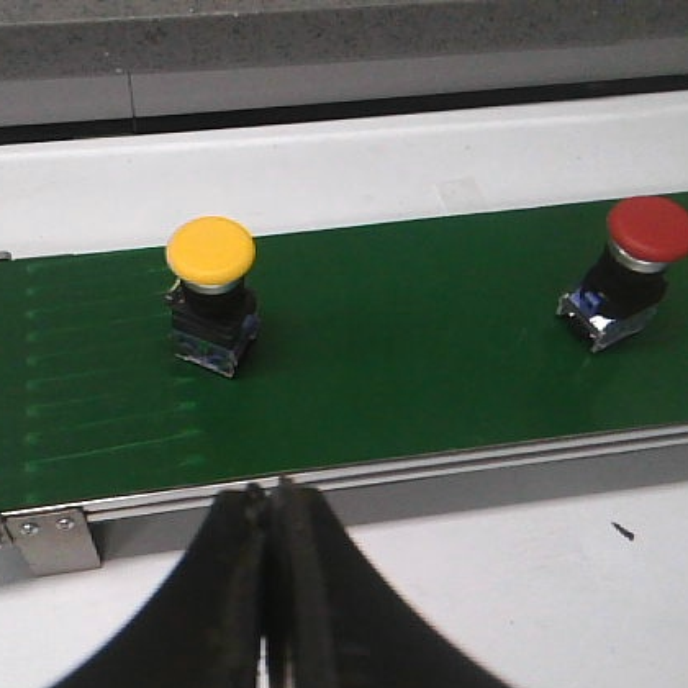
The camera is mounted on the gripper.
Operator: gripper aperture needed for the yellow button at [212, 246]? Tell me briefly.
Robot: The real width of the yellow button at [212, 246] is roughly 0.038 metres.
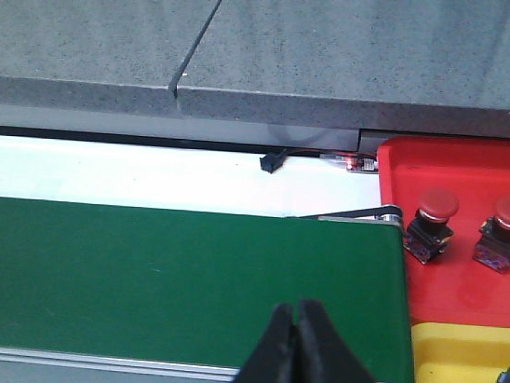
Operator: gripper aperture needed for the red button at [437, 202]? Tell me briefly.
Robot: The real width of the red button at [437, 202] is roughly 0.035 metres.
